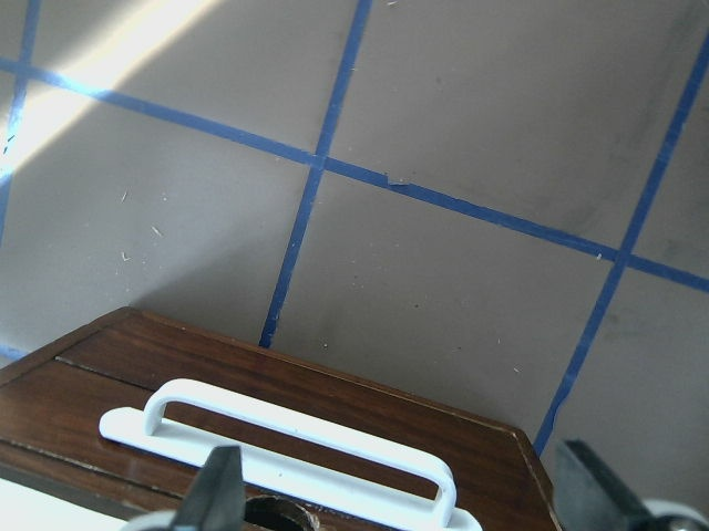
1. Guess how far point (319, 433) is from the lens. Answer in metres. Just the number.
0.260
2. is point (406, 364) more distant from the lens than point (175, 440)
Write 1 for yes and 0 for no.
1
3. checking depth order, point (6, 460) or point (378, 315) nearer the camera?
point (6, 460)
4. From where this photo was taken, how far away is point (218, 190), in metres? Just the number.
0.402
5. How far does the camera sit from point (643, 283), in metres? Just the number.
0.393
